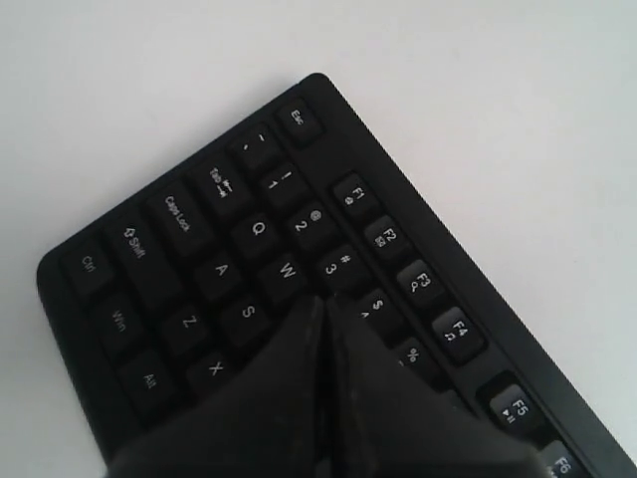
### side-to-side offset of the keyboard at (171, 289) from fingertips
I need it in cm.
5.3 cm left, roughly.

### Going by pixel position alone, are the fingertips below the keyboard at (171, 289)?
Yes.

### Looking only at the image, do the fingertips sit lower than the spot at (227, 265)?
Yes.

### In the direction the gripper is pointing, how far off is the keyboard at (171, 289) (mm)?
Approx. 56 mm.

